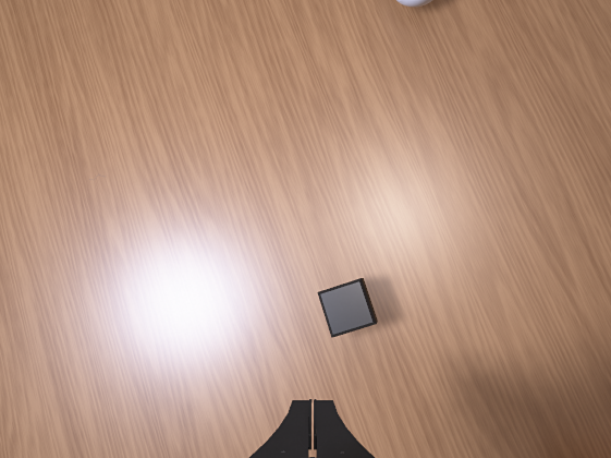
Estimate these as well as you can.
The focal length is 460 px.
Q1. Would you say the block located at (347, 308) is less than 41mm from the gripper's fingertips?
Options: No | Yes
A1. No

Q2. Give me the fingertip distance to the surface at (477, 230).
Options: 242mm | 123mm
A2. 123mm

Q3. How far must you still advance to be level with the surface at (554, 167)?
Options: 48mm | 97mm
A3. 97mm

Q4. Which way should you move, and how far in each direction, so you point directly at the surface at (554, 167)?
Options: right by 114mm, up by 58mm | left by 114mm, down by 58mm | right by 114mm, down by 58mm | left by 114mm, up by 58mm
A4. right by 114mm, up by 58mm

Q5. From the jaws, how far left or right is the surface at (57, 398)?
Options: left by 136mm | right by 136mm
A5. left by 136mm

Q6. How far forward of the tool tip is the surface at (57, 398), along the tool axis?
Options: 42mm | 85mm
A6. 85mm

